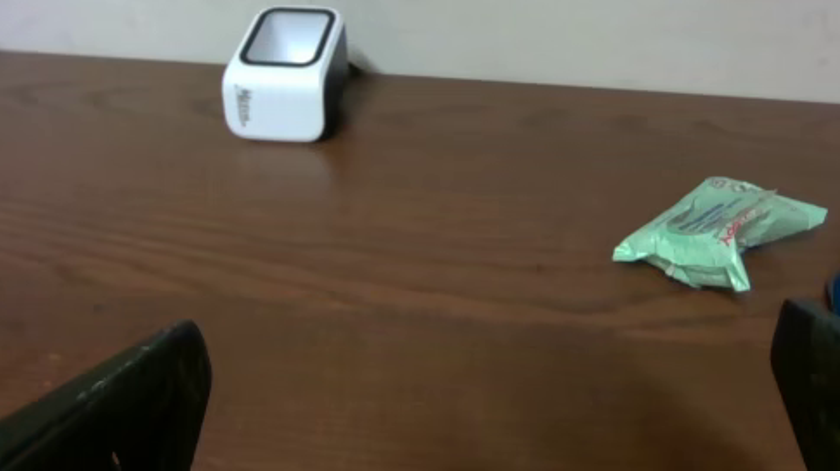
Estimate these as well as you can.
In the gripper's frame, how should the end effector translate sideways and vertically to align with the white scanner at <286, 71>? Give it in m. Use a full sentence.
The in-plane displacement from the gripper axis to the white scanner at <286, 71> amounts to 0.158 m to the left and 0.056 m down.

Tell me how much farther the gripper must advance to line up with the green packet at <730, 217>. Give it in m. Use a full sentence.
Only counting the approach direction, the green packet at <730, 217> is forward of the fingertip plane by 0.234 m.

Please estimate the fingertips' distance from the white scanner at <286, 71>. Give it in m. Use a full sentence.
The separation between the fingertips and the white scanner at <286, 71> measures 0.411 m.

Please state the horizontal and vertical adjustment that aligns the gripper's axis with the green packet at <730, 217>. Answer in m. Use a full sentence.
To line the gripper up with the green packet at <730, 217> in its own frame, it should move 0.158 m to the right and 0.109 m down.

